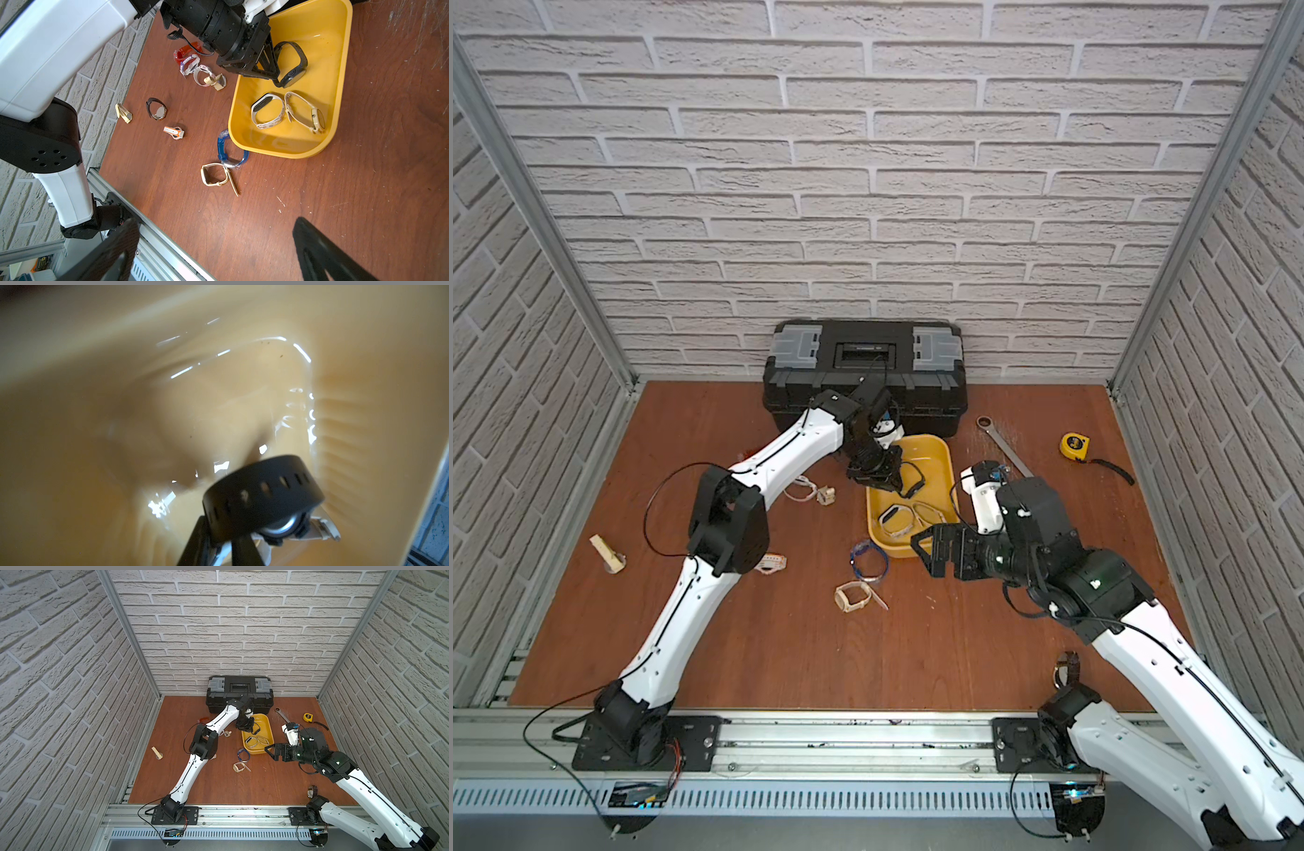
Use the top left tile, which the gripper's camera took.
Tell me if the tool tip is pointed at the white-banded watch seen at 267,110 with no more than 1.9 inches of miss.
nope
Whether the yellow storage box seen at 323,61 is to the gripper's right.
yep
I need to center on the cream watch seen at 306,114. Shift left or right? Tell me briefly.
Right for the cream watch seen at 306,114.
Is the black watch seen at 291,61 found on the right side of the jaws from the camera's view?
yep
Which direction, up or down in its own view, must the hand go to point right at the black watch seen at 291,61? Tell me briefly.
Up from the camera's view.
Going by the picture from the wrist, should the gripper shift up or shift down to point at the yellow storage box seen at 323,61? Answer in a sentence.
Move up in the image.
What's the depth to the yellow storage box seen at 323,61? Answer in a sentence.
The camera is 11.4 inches from the yellow storage box seen at 323,61.
